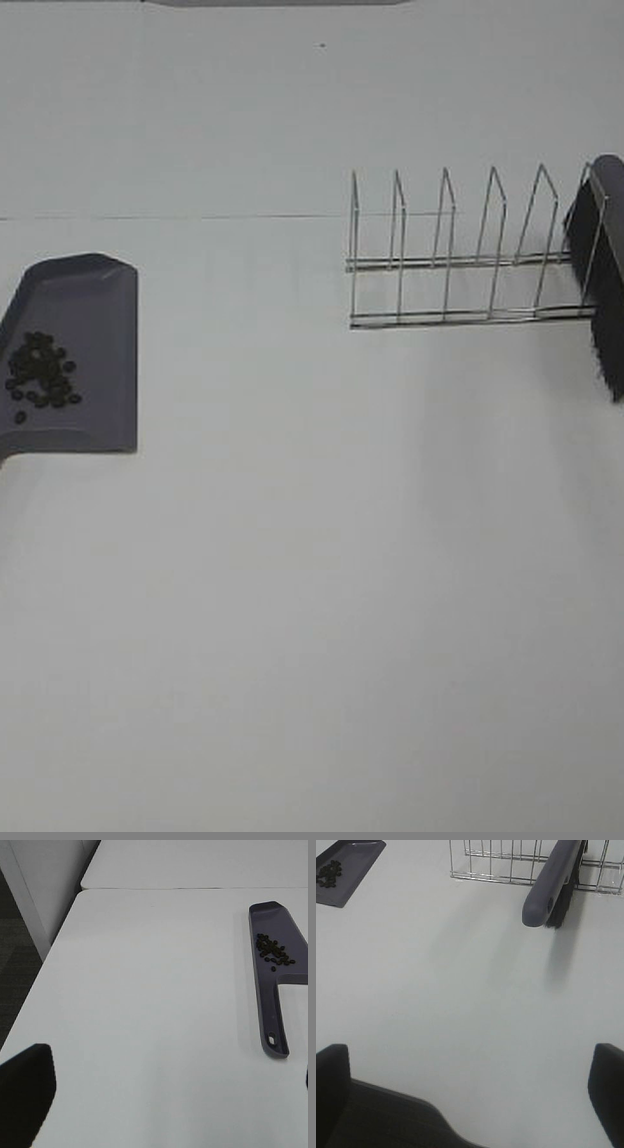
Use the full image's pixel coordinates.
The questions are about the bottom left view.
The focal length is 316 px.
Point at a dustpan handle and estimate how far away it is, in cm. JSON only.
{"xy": [274, 1029], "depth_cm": 41.9}
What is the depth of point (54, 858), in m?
0.58
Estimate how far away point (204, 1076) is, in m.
0.38
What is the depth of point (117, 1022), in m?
0.44
